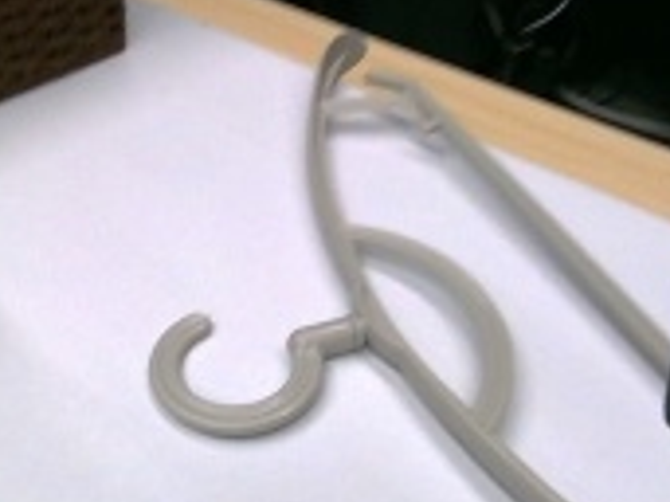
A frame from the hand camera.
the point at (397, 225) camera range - 0.41m
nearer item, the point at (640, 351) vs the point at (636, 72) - the point at (640, 351)
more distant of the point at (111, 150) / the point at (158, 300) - the point at (111, 150)
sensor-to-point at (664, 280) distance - 0.40m
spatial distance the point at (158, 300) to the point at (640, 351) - 0.19m
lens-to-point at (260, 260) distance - 0.38m
